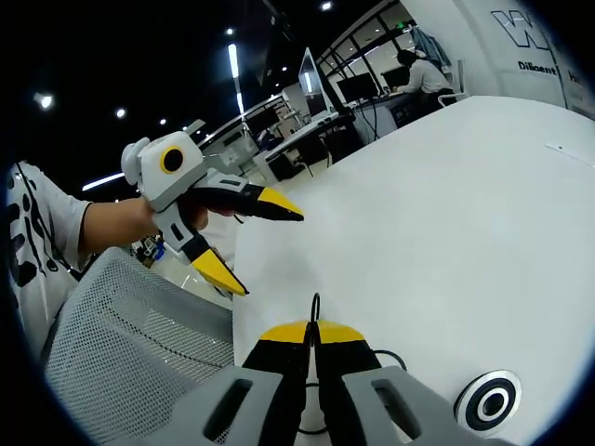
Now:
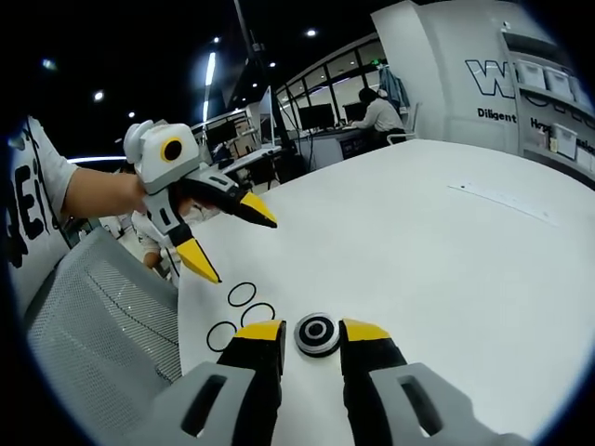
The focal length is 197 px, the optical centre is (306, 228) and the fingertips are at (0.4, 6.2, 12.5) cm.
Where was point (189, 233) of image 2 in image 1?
[205, 245]
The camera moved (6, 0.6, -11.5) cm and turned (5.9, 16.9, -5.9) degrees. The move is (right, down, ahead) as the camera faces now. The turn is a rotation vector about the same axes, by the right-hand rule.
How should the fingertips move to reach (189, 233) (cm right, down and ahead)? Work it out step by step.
Match in image 1: (205, 245)
Lens distortion: too large to triangulate
Depth by eye: about 16.5 cm
Right of the camera: about -11.2 cm
Down from the camera: about 0.5 cm
Offset = (right, down, depth) - fingertips = (-11.2, 0.5, 16.5) - (0.4, 6.2, 12.5) = (-11.6, -5.7, 4.0) cm
Between the fingers? no
